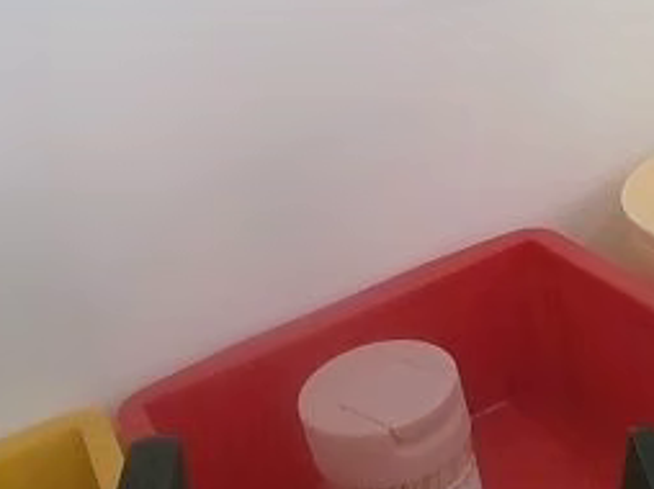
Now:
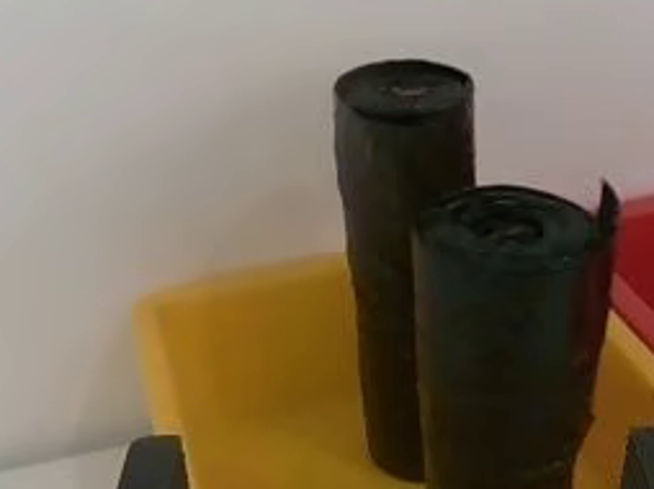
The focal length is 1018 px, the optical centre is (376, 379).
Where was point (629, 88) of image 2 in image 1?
[148, 227]
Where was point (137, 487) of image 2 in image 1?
on the gripper
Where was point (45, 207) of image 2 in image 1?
out of view
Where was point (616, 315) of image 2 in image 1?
out of view
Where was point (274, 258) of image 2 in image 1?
out of view
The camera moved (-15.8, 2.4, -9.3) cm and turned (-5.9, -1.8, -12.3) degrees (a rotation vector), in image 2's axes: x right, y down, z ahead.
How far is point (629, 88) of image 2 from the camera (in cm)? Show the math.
Match in image 1: (148, 227)
Lens distortion: small
Without the rotation = (148, 227) rotated by (5.9, 1.8, 12.3) degrees = (226, 77)
Shift in x = 226 - 629 = -403 px
Pixels from centre = 226 - 376 = -150 px
Depth = (focal length · move right - pixels from centre · move ahead) / shift = (1018 · (-15.8) - (-150) · (-9.3)) / (-403) = (-16084.4 - 1395) / (-403) = -17479.4 / (-403) = 43.4 cm
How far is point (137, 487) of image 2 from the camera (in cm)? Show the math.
Match in image 1: it moves with the camera, so can't triangulate
Estimated depth ≈ 16.3 cm
